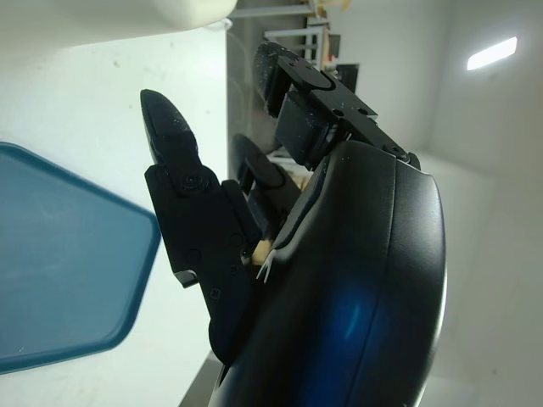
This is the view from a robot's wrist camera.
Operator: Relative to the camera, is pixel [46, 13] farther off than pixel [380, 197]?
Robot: Yes.
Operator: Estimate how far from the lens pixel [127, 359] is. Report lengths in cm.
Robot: 34.6 cm.
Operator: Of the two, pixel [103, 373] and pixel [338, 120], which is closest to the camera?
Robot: Pixel [338, 120].
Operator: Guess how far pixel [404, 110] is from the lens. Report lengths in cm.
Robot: 367.5 cm.
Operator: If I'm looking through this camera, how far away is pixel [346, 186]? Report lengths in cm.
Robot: 6.3 cm.
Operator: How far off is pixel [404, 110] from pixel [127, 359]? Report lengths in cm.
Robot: 427.1 cm.
